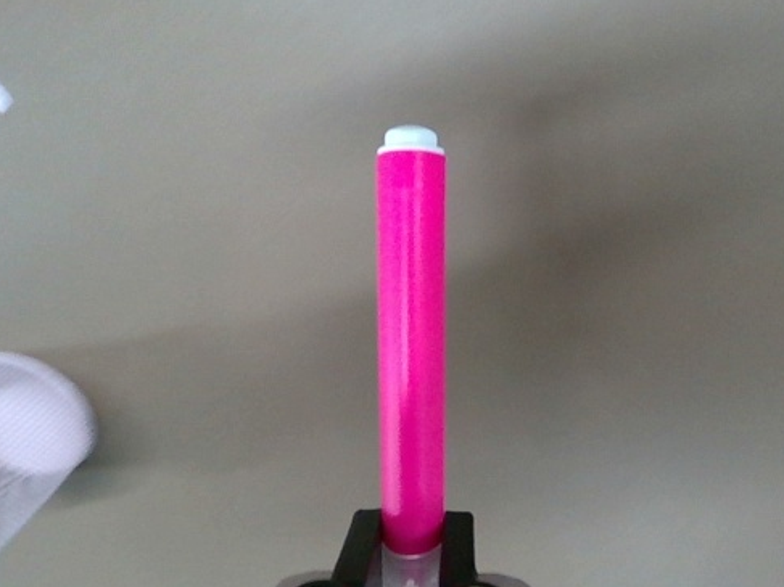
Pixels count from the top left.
Operator: How wide is the pink marker at pixel (411, 160), for grasping purposes? Use centimetres. Return JSON.
Robot: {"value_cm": 1.4}
Operator: Tell me how long the pink marker at pixel (411, 160) is, end to end. Use centimetres. Return JSON.
Robot: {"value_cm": 9.8}
Operator: Give the depth of the pink marker at pixel (411, 160) relative to the camera. Use centimetres. Return JSON.
Robot: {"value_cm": 13.3}
